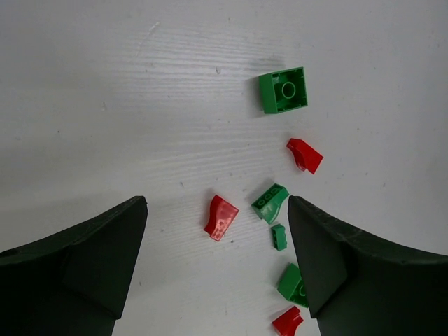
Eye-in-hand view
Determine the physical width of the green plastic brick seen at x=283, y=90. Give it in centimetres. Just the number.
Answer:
3.7
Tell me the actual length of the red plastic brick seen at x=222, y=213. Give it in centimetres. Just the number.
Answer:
3.2
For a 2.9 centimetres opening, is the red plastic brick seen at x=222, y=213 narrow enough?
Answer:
yes
